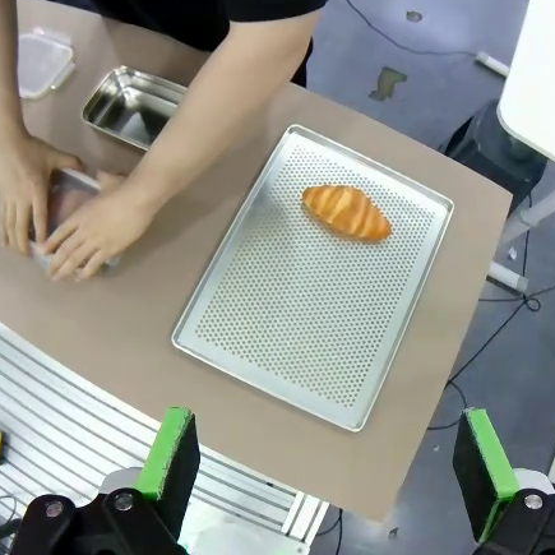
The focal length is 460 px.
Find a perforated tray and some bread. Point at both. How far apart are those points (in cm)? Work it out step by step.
Perforated tray: pixel (300, 331), depth ≈ 67.9 cm
Bread: pixel (346, 212), depth ≈ 67.7 cm
Difference in the image plane ≈ 18.7 cm
Depth difference = 67.9 − 67.7 = 0.2 cm
Straight-line distance = √(difference in the image plane² + depth difference²) = √(18.7² + 0.2²) = 18.7 cm
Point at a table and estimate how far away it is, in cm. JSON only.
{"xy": [82, 331], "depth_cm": 63.6}
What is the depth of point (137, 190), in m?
0.554
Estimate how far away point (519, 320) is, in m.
1.693
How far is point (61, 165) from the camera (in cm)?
60.9
